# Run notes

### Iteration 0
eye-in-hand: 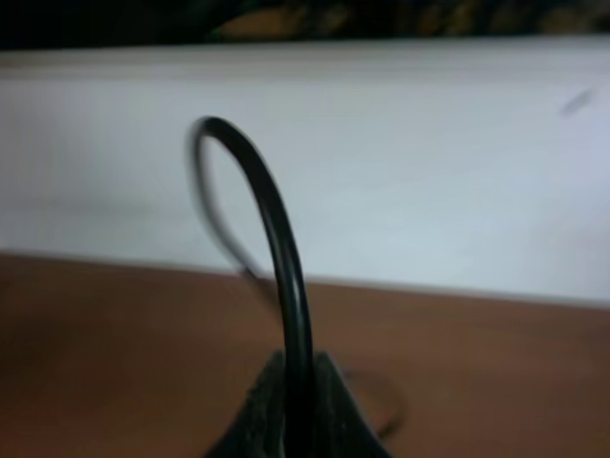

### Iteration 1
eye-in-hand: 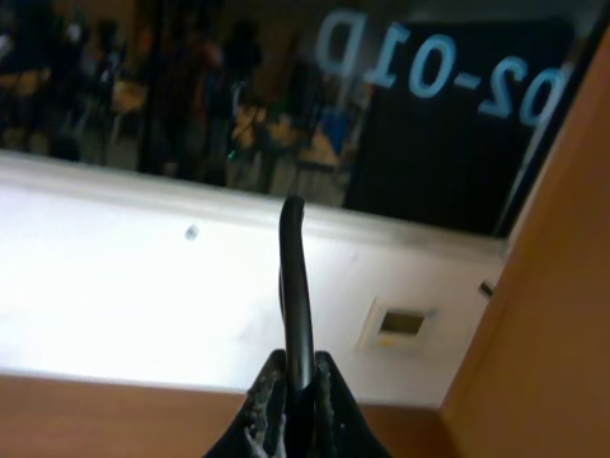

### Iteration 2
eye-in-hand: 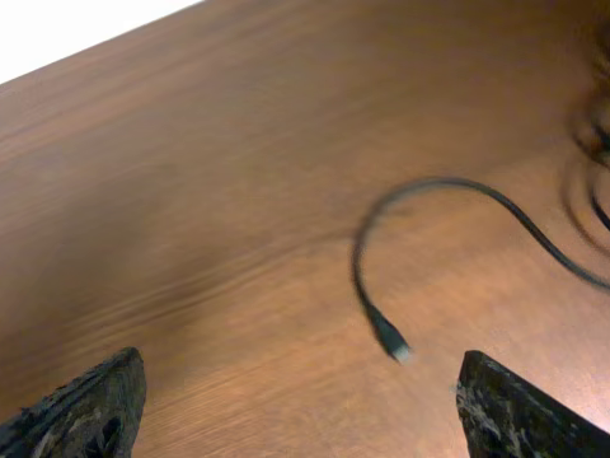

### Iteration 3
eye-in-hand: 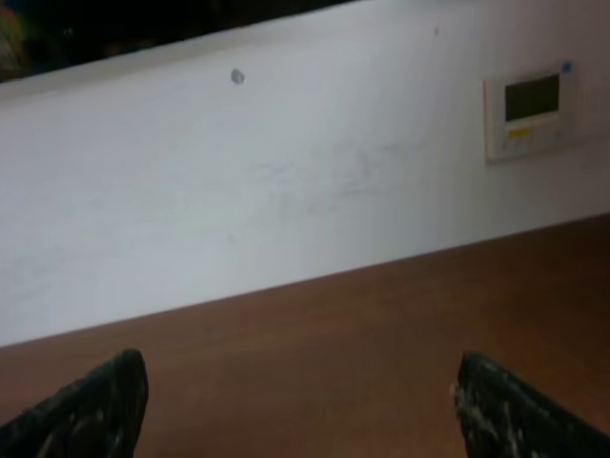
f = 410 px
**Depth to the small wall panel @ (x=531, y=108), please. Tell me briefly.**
I'd say 60.3 cm.

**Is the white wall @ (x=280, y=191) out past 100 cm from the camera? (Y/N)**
N

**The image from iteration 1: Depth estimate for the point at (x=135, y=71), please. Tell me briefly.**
60.2 cm or so.

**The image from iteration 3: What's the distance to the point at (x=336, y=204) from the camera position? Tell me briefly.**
Roughly 64.4 cm.

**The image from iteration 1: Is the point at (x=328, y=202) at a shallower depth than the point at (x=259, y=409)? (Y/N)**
N

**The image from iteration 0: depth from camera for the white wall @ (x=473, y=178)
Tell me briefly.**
Estimated at 58.9 cm.

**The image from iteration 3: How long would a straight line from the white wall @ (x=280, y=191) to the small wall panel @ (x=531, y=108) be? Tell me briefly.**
Estimated: 39.0 cm.

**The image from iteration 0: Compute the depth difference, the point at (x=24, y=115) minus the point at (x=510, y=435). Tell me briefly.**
16.7 cm behind.

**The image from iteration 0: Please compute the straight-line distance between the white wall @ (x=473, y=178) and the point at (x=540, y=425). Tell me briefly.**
I get 33.1 cm.

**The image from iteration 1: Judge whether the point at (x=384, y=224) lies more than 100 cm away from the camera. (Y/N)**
N

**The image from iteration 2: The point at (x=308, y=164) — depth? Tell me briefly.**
Around 41.3 cm.

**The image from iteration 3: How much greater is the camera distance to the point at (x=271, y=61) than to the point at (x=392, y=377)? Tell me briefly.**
It's 8.7 cm deeper.

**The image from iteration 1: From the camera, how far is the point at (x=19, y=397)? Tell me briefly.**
68.9 cm, roughly.

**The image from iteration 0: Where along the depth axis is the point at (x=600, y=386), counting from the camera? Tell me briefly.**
55.1 cm or so.

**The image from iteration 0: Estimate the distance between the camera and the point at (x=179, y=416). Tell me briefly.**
Somewhere near 55.6 cm.

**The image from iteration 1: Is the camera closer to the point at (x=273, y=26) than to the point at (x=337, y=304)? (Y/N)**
Y

